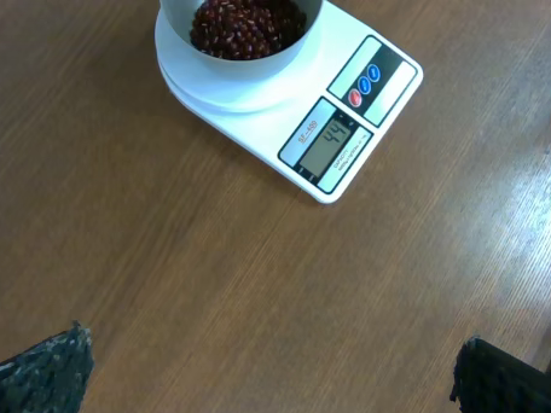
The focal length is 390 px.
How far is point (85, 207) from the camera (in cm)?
34.0
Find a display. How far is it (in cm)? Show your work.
Pixel: (325, 146)
Opposite edges: (308, 171), (343, 124)
Size in the image = √((343 − 308)² + (171 − 124)²) = 59 px
True size ≈ 5.0 cm
Distance = focal length × true size / size in the image = 390 × 5.0 / 59 = 33.1 cm
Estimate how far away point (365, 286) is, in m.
0.325
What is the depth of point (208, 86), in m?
0.316
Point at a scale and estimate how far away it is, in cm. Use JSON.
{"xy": [309, 116], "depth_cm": 33.0}
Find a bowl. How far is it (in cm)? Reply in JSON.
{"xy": [256, 68], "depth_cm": 28.2}
